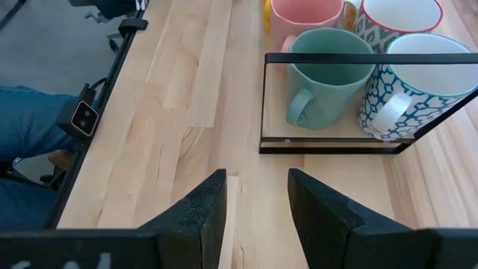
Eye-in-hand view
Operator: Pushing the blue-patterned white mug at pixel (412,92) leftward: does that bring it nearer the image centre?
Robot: Yes
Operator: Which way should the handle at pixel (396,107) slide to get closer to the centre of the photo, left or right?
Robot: Left
